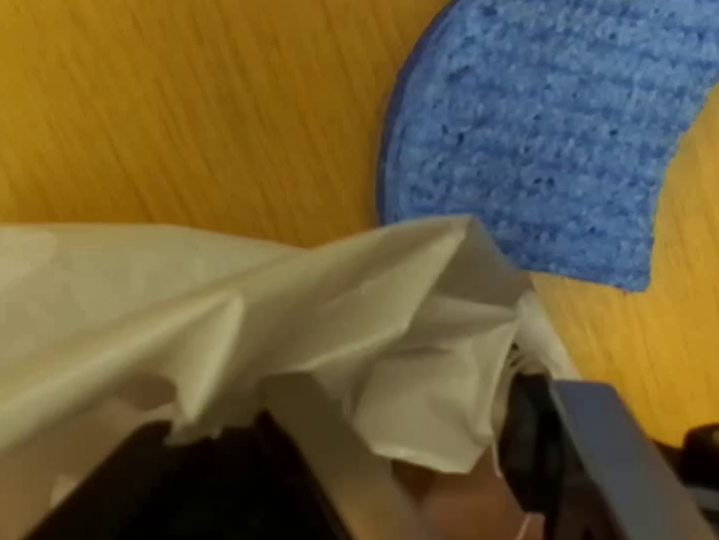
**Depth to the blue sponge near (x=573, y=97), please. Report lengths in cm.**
17.0cm

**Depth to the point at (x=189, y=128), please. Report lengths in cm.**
17.8cm

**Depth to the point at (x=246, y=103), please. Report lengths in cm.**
17.8cm

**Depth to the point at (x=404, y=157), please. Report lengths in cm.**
16.5cm

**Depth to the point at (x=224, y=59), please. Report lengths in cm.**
17.4cm

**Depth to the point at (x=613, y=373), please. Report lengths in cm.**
21.2cm

